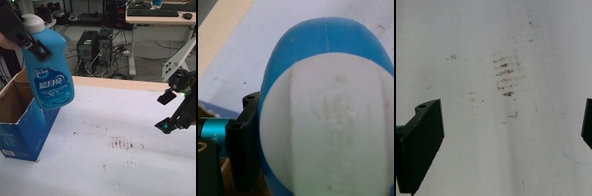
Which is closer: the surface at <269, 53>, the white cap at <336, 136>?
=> the white cap at <336, 136>
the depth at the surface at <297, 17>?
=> 45.5 cm
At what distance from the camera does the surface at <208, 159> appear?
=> 6.4 cm
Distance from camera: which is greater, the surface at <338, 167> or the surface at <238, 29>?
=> the surface at <238, 29>
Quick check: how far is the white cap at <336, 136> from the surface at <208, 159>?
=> 3.8 cm
